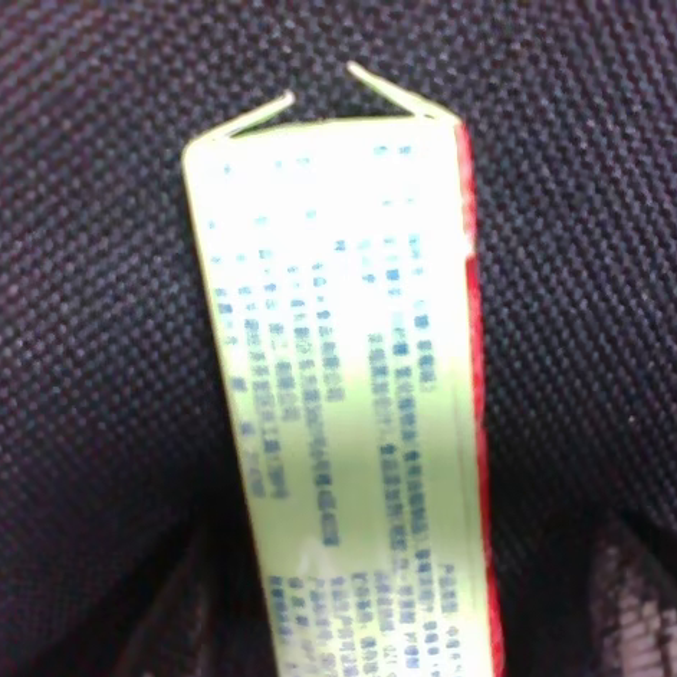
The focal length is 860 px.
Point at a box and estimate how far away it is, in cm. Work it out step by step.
Pixel: (344, 374)
Edges: (225, 397), (480, 371)
Size in the image = √((480 - 225)² + (397 - 371)²) = 256 px
Actual size ≈ 2.9 cm
Depth = focal length · actual size / size in the image = 860 · 2.9 / 256 = 9.7 cm
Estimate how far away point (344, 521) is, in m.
0.102
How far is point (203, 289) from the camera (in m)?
0.110
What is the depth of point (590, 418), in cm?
12.0
